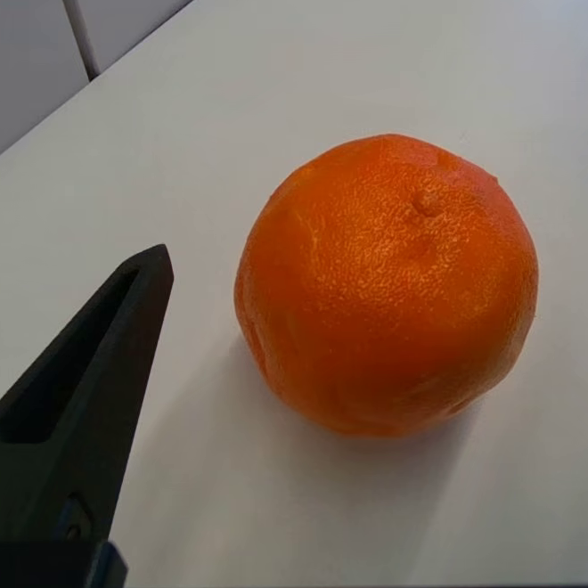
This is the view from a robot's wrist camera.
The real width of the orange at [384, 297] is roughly 7 centimetres.
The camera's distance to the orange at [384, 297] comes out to 12 centimetres.
